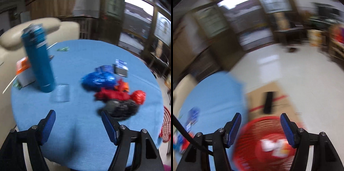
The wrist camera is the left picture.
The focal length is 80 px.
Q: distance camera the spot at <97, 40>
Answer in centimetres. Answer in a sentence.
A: The spot at <97, 40> appears at a camera distance of 66.6 cm.
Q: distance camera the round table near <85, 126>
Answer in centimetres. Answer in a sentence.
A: The round table near <85, 126> appears at a camera distance of 19.1 cm.
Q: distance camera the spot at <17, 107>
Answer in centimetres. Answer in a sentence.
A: The spot at <17, 107> appears at a camera distance of 19.3 cm.
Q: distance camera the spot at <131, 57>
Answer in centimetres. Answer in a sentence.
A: The spot at <131, 57> appears at a camera distance of 52.0 cm.
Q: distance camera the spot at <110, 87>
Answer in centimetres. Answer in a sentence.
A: The spot at <110, 87> appears at a camera distance of 23.9 cm.
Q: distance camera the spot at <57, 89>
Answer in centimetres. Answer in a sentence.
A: The spot at <57, 89> appears at a camera distance of 26.3 cm.
